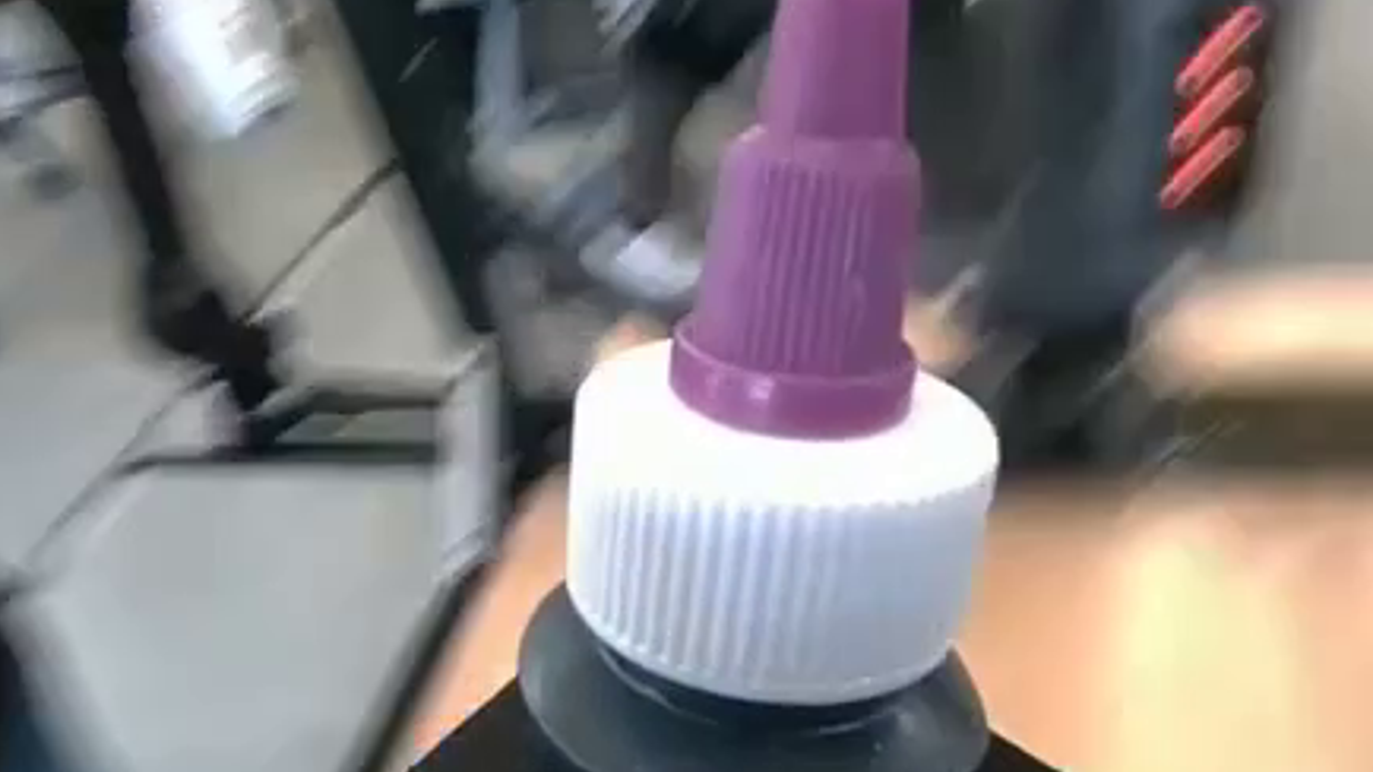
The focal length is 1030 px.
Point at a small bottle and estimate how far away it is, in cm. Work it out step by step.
Pixel: (754, 703)
Edge pixels: (569, 521), (977, 535)
Span in the image = √((977 − 569)² + (535 − 521)²) = 408 px
True span ≈ 2.6 cm
Distance from the camera = focal length × true span ÷ span in the image = 1030 × 2.6 ÷ 408 = 6.6 cm
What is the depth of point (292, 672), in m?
1.889
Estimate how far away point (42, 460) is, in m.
2.663
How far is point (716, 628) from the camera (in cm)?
6.1
